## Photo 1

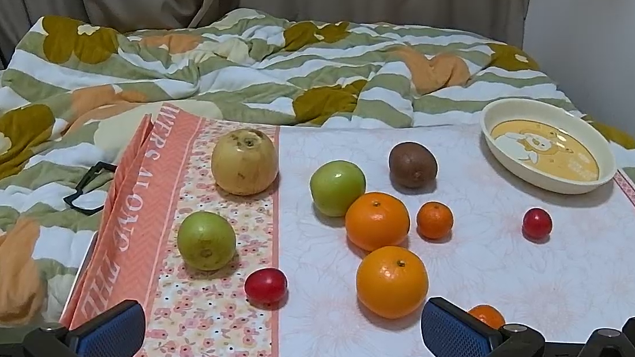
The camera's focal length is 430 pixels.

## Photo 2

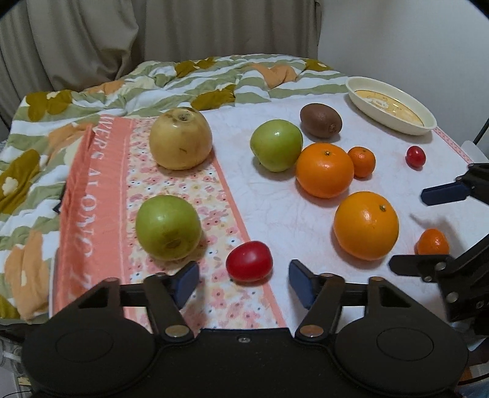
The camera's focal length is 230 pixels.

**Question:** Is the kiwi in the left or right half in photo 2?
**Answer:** right

